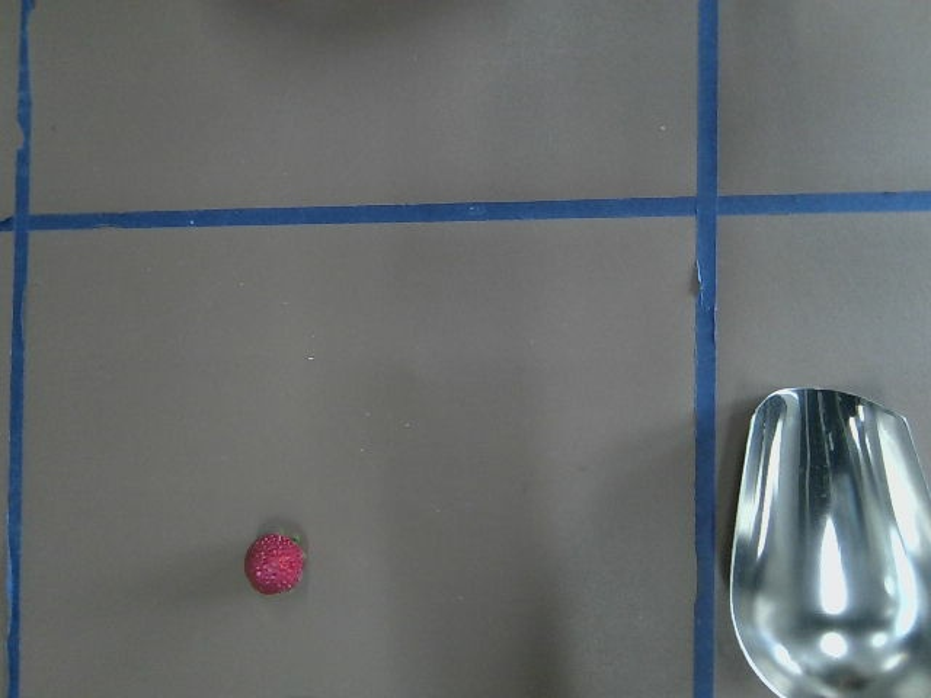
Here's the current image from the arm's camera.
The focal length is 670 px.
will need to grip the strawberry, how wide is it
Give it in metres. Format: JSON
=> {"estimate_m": 0.031}
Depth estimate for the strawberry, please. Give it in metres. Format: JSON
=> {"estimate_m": 0.363}
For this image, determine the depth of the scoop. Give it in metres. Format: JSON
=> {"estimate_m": 0.320}
